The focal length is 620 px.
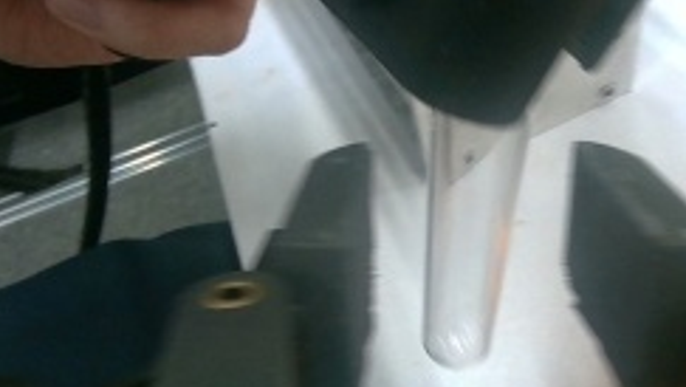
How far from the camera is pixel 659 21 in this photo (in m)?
0.283

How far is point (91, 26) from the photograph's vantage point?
0.155 meters

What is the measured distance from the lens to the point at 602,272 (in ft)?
0.287

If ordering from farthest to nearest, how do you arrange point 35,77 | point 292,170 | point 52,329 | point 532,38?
point 35,77 > point 52,329 > point 292,170 > point 532,38

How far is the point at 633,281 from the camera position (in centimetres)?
7.8

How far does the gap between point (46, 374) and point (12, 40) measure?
175 mm

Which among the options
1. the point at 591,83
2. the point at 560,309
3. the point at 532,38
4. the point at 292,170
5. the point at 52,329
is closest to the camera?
the point at 532,38

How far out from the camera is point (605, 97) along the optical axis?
0.834 ft

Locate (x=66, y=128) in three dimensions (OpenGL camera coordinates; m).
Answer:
(-0.604, 0.144, -1.456)

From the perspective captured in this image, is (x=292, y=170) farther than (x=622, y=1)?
Yes

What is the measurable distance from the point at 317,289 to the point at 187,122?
1.341 m

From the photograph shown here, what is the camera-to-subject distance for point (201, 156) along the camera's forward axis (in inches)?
51.90

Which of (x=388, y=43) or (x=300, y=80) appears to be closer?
(x=388, y=43)

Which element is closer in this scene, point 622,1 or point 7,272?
point 622,1

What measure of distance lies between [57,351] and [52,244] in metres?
1.055

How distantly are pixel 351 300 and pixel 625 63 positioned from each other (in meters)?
0.212

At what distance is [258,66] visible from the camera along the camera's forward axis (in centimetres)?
33.8

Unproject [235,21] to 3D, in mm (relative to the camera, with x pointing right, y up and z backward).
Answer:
(-26, 44, -162)

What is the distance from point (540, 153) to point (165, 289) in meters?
0.192

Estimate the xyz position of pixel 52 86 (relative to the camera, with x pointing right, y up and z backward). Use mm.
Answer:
(-601, 225, -1384)

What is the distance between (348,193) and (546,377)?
130mm

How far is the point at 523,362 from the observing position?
0.195 meters

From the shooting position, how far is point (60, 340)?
0.307m
